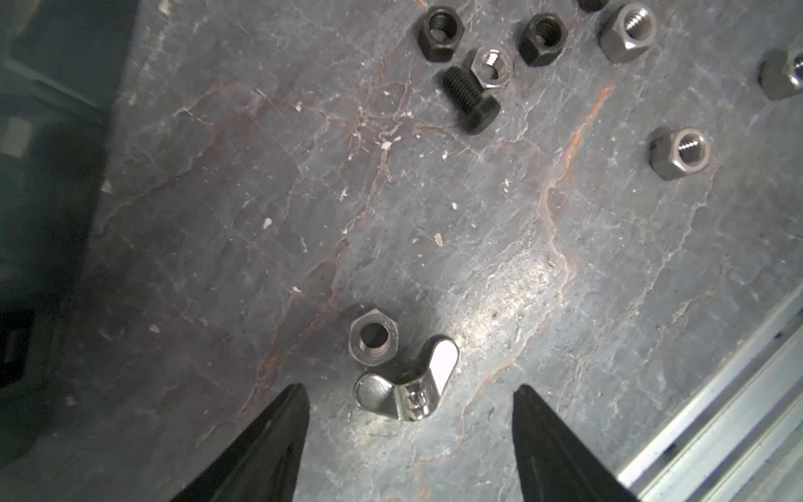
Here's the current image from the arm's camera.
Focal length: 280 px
A bar sliding in from the right side of the image would reach which one last, the black screw at pixel x=469, y=99 or the aluminium rail at pixel x=738, y=413? -> the black screw
Horizontally in the camera view, the space between the silver hex nut at pixel x=373, y=337 and the aluminium rail at pixel x=738, y=413 lies on which side of the aluminium rail at pixel x=738, y=413, left or right? -> left
